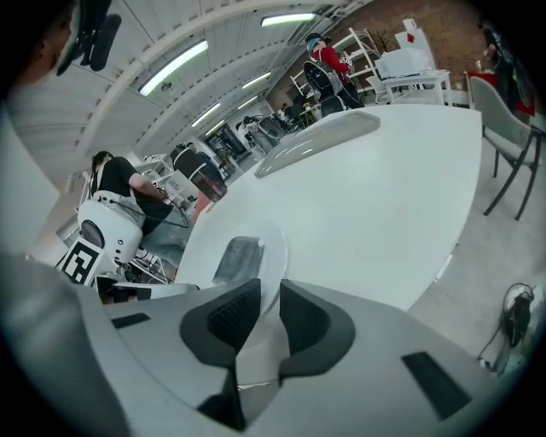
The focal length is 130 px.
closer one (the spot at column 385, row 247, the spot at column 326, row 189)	the spot at column 385, row 247
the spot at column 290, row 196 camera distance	214 millimeters
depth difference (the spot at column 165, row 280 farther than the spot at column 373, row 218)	1315 millimeters
